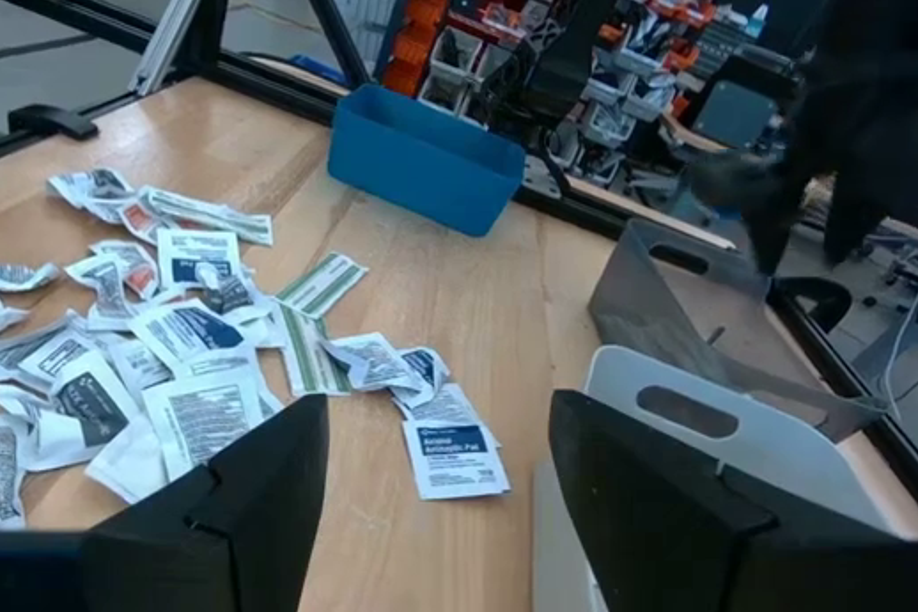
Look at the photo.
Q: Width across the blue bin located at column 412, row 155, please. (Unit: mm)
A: 174 millimeters
